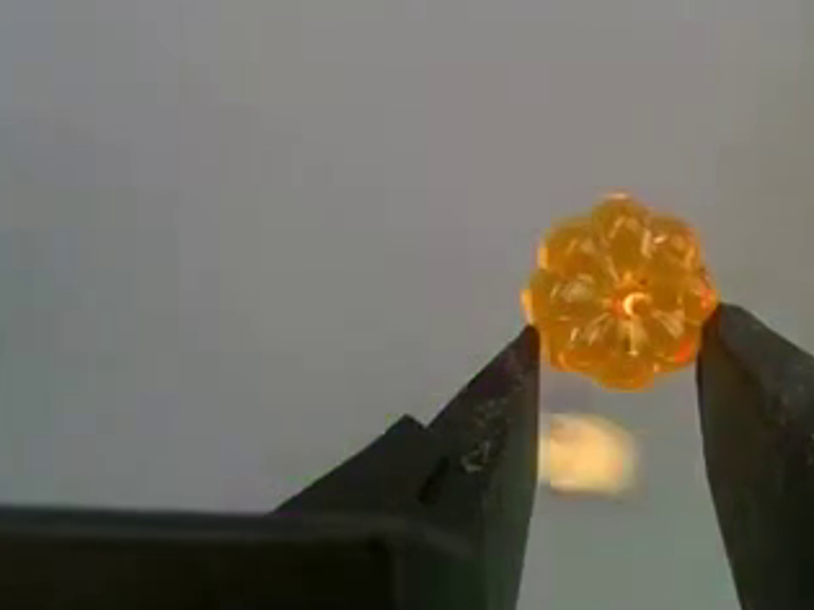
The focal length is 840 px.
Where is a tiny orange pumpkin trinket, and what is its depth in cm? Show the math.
Location: (618, 290)
Opposite edges: (585, 376), (656, 209)
Span in the image = sqrt((656 - 585)^2 + (376 - 209)^2) = 181 px
Real span: about 2.2 cm
Distance from the camera = focal length * real span / span in the image = 840 * 2.2 / 181 = 10.2 cm
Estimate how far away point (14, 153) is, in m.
0.117
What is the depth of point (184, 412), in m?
0.125
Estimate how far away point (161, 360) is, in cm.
12.4
